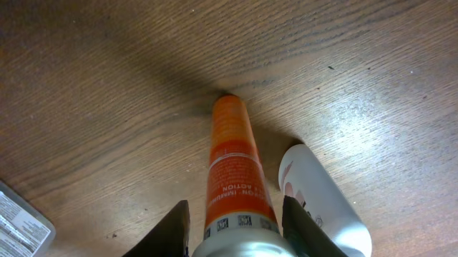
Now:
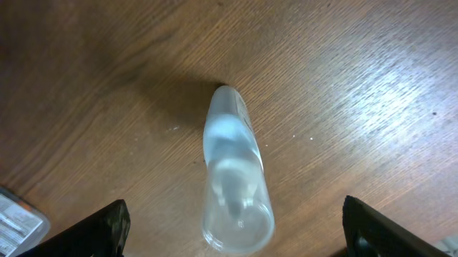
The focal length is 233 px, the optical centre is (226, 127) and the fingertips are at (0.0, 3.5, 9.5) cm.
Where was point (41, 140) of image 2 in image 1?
[77, 149]
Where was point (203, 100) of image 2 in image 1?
[274, 150]
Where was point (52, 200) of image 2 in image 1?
[66, 209]
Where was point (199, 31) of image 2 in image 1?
[299, 87]
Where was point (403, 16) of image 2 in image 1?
out of view
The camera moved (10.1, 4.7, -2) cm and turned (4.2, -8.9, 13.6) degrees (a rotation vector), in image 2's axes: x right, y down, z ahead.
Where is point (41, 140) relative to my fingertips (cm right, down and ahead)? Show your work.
In image 1: (77, 149)
Lens distortion: small
With the camera's turn undone = (77, 149) rotated by (-4.2, 8.9, -13.6) degrees = (132, 192)
Shift in x = 132 - 41 = 91 px
Pixels from centre = 132 - 226 = -94 px
Depth = (focal length * move right - pixels from centre * move ahead) / shift = (233 * 10.1 - (-94) * (-2)) / 91 = (2353.3 - 188) / 91 = 2165.3 / 91 = 23.8 cm
Right of the camera ≈ -19.2 cm
Down from the camera ≈ 1.4 cm
Offset = (right, down, depth) - fingertips = (-19.2, 1.4, 23.8) - (0.0, 3.5, 9.5) = (-19.2, -2.1, 14.3) cm
If I closed now, would that point be between the fingertips? no
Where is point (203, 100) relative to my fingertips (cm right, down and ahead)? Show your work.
In image 1: (274, 150)
Lens distortion: small
With the camera's turn undone = (274, 150) rotated by (-4.2, 8.9, -13.6) degrees = (320, 152)
Shift in x = 320 - 203 = 117 px
Pixels from centre = 320 - 226 = 94 px
Depth = (focal length * move right - pixels from centre * move ahead) / shift = (233 * 10.1 - 94 * (-2)) / 117 = (2353.3 - (-188)) / 117 = 2541.3 / 117 = 21.7 cm
Right of the camera = (x - centre x) * depth / focal length = (203 - 226) * 21.7 / 233 = -2.1 cm
Down from the camera = (y - centre y) * depth / focal length = (100 - 127) * 21.7 / 233 = -2.5 cm
Offset = (right, down, depth) - fingertips = (-2.1, -2.5, 21.7) - (0.0, 3.5, 9.5) = (-2.1, -6.0, 12.2) cm
If I closed now, would that point be between the fingertips? no
